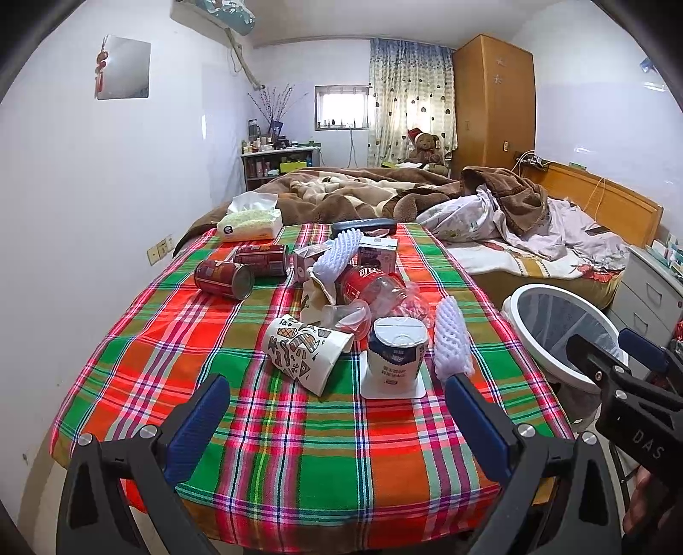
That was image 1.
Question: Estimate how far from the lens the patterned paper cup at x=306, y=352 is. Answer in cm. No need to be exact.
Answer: 23 centimeters

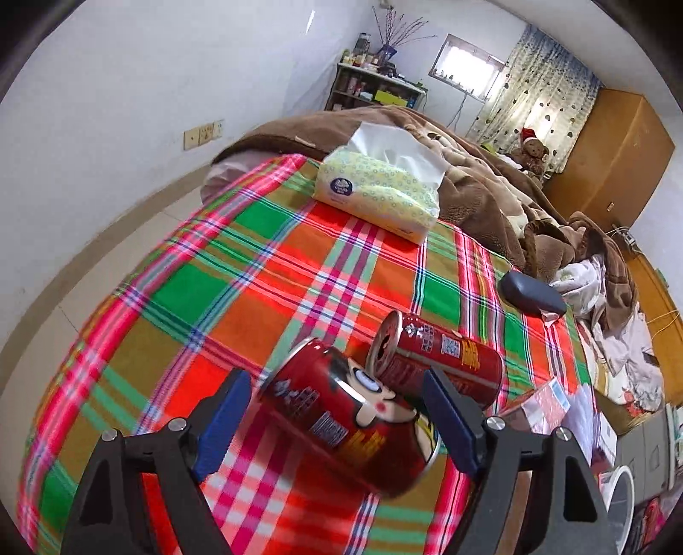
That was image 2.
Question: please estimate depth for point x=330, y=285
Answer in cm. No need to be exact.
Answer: 21 centimeters

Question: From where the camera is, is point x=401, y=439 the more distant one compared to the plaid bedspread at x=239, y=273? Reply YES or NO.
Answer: NO

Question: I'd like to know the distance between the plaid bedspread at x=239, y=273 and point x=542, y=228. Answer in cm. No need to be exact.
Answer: 75 centimeters

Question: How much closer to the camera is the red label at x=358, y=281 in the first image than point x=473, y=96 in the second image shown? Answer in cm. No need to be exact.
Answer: 130 centimeters

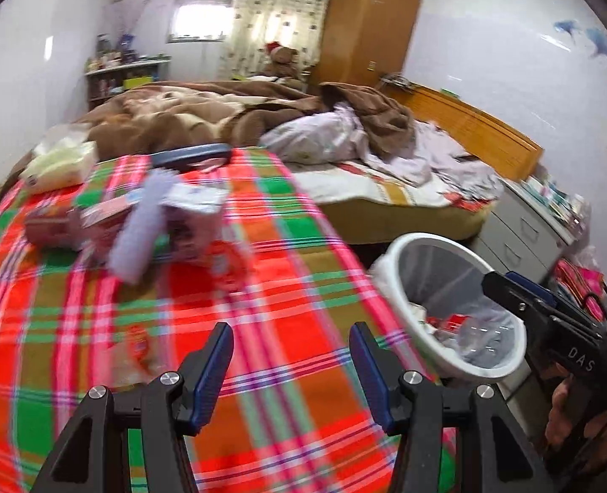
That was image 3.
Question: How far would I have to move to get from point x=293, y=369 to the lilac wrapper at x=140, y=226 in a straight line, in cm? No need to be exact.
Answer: 18 centimeters

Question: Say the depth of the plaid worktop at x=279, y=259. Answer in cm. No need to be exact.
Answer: 27 centimeters

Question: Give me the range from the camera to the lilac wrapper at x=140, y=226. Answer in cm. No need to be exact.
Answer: 20 centimeters

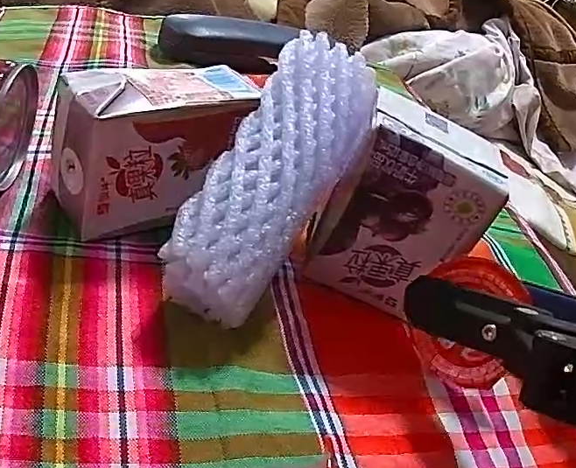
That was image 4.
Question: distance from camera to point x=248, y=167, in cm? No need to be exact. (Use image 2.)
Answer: 39 centimeters

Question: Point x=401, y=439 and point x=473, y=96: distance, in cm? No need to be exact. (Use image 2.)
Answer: 270 centimeters

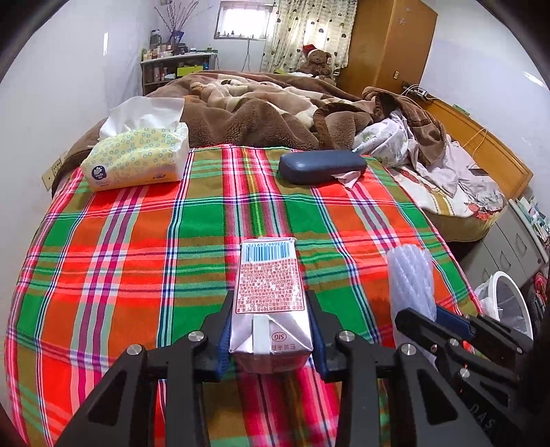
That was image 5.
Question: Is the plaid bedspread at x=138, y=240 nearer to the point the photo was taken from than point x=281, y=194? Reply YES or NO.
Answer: YES

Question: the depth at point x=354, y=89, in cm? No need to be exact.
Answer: 168 centimeters

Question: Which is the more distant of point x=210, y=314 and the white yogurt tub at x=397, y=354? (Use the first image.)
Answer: point x=210, y=314

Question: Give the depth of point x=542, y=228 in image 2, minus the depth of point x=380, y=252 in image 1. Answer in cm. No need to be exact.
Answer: 21 centimeters

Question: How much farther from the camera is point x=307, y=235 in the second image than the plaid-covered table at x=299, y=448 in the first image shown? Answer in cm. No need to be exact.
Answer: 6 centimeters

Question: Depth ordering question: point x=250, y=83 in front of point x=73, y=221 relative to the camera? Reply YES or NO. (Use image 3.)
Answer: NO

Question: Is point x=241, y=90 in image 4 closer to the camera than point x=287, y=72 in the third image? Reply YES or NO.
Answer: YES

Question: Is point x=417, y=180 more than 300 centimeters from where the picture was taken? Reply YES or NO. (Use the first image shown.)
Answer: NO

